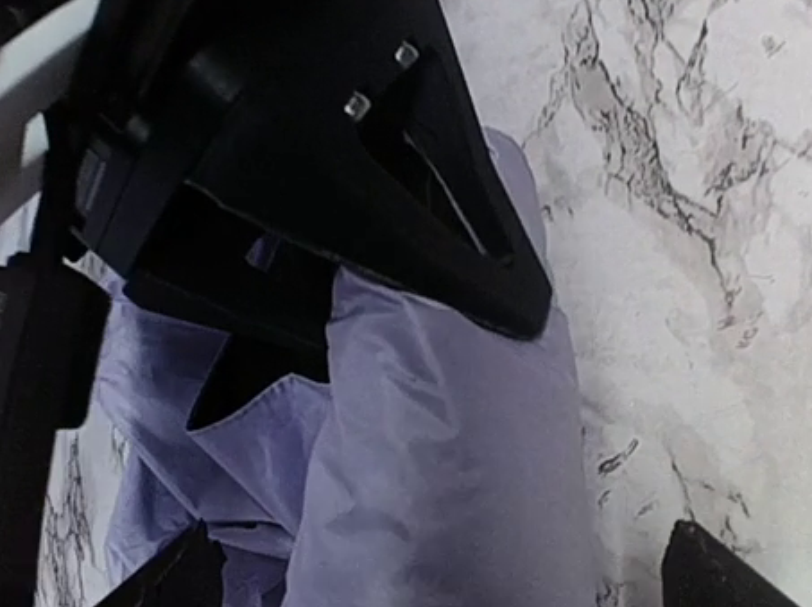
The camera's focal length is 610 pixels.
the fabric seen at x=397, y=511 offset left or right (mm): left by 7
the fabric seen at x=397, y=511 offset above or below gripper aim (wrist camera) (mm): up by 10
